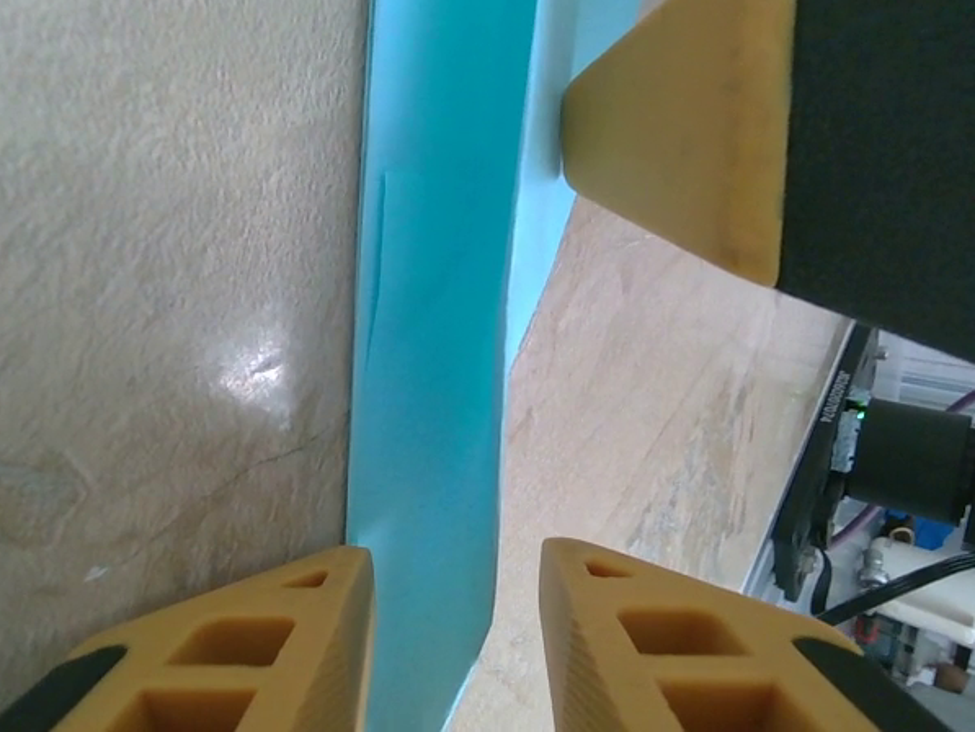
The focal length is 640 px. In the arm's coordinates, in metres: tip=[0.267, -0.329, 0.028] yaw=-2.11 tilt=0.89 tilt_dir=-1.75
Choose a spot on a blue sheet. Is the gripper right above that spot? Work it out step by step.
Blue sheet: pixel (482, 30)
Going straight down, the gripper lands at: (403, 545)
Gap right in the image ~ 0.009 m
Gap up in the image ~ 0.076 m
Image right, in the arm's axes = (cos(yaw), sin(yaw)) = (cos(-2.11), sin(-2.11)) = (-0.513, -0.858)
Image up, in the arm's axes = (-sin(yaw), cos(yaw)) = (0.858, -0.513)
Move = gap right * image right + gap up * image up = 0.009 * (-0.513, -0.858) + 0.076 * (0.858, -0.513) = (0.061, -0.047) m
New position = tip + move = (0.267, -0.329) + (0.061, -0.047) = (0.328, -0.376) m
Distance to move = sqrt(0.061**2 + (-0.047)**2) = 0.077 m
Lined up (within 0.02 m)? 0.077 >= 0.02, so no
